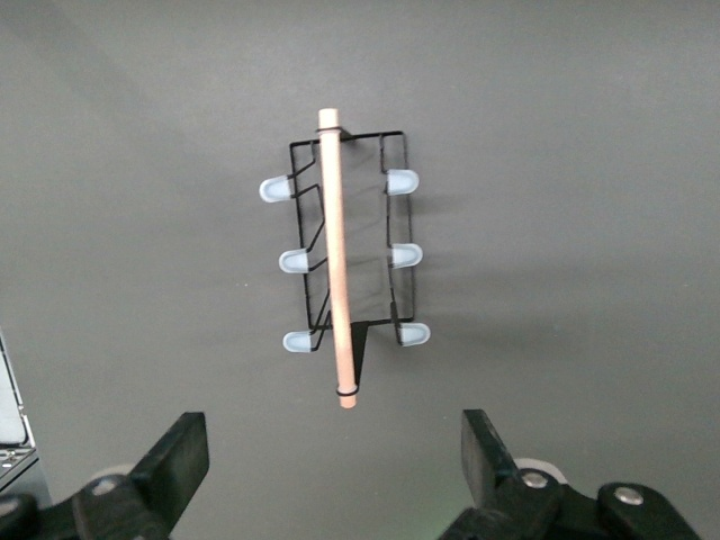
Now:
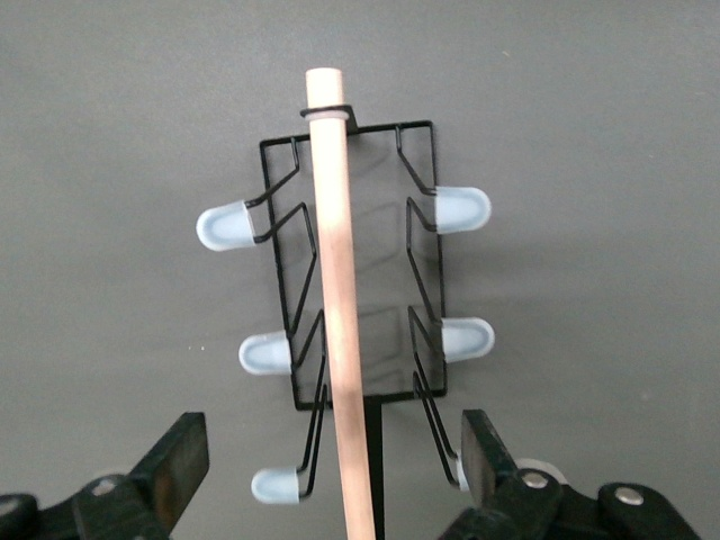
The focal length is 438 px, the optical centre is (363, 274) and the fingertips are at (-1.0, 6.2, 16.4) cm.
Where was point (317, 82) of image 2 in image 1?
[324, 115]
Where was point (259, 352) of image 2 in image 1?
[290, 260]
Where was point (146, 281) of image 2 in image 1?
[210, 237]
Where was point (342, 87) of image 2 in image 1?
[336, 119]
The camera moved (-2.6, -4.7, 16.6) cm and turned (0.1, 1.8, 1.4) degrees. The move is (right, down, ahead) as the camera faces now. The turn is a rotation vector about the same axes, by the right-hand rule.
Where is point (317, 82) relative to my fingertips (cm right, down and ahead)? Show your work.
Match in image 1: (324, 115)
Lens distortion: small
Corrected for the turn = (324, 115) rotated by (-0.1, -1.8, -1.4) degrees = (306, 116)
Parallax in y = 116 − 82 = 34 px
Pixels from centre = 116 − 274 = -158 px
Depth = (focal length × move down − pixels from centre × move ahead) ÷ parallax = (438 × (-4.7) − (-158) × 16.6) ÷ 34 = (-2058.6 − (-2622.8)) ÷ 34 = 564.2 ÷ 34 = 16.6 cm
Right of the camera = (x − centre x) × depth ÷ focal length = (317 − 363) × 16.6 ÷ 438 = -1.7 cm
Down from the camera = (y − centre y) × depth ÷ focal length = (82 − 274) × 16.6 ÷ 438 = -7.3 cm
Offset = (right, down, depth) − fingertips = (-1.7, -7.3, 16.6) − (-1.0, 6.2, 16.4) = (-0.7, -13.5, 0.2) cm
Between the fingers? no
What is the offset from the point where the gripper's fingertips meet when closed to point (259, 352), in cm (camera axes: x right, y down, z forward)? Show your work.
Match in image 1: (290, 260)
Lens distortion: small
Corrected for the turn = (290, 260) rotated by (-0.1, -1.8, -1.4) degrees = (275, 263)
Parallax in y = 263 − 352 = -89 px
Pixels from centre = 263 − 274 = -11 px
Depth = (focal length × move down − pixels from centre × move ahead) ÷ parallax = (438 × (-4.7) − (-11) × 16.6) ÷ (-89) = (-2058.6 − (-182.6)) ÷ (-89) = -1876 ÷ (-89) = 21.1 cm
Right of the camera = (x − centre x) × depth ÷ focal length = (259 − 363) × 21.1 ÷ 438 = -5.0 cm
Down from the camera = (y − centre y) × depth ÷ focal length = (352 − 274) × 21.1 ÷ 438 = 3.8 cm
Offset = (right, down, depth) − fingertips = (-5.0, 3.8, 21.1) − (-1.0, 6.2, 16.4) = (-4.0, -2.4, 4.7) cm
Between the fingers? no
